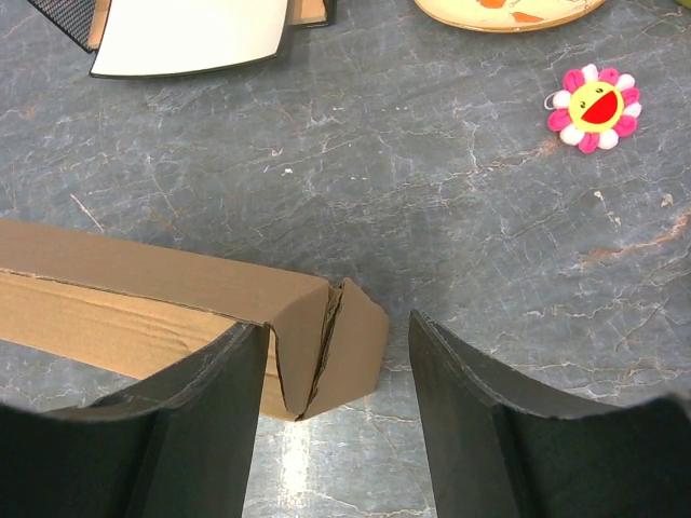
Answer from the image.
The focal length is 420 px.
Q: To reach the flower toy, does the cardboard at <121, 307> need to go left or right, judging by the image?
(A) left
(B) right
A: B
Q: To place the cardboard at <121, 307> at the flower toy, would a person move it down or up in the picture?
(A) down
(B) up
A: B
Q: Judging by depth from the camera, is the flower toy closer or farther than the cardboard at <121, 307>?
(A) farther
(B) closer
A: A
